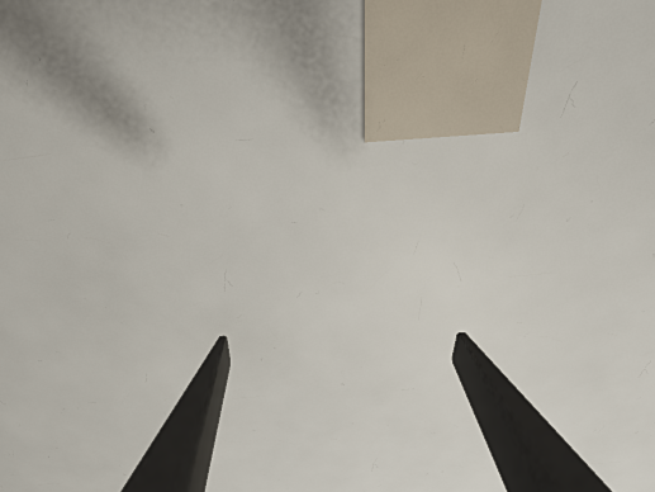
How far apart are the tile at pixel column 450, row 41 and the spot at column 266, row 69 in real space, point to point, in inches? 2.7 in
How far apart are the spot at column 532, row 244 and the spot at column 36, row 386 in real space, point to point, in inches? 10.8 in
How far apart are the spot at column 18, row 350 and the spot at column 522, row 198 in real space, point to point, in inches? 10.4 in
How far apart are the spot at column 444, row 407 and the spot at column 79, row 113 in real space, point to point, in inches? 9.4 in
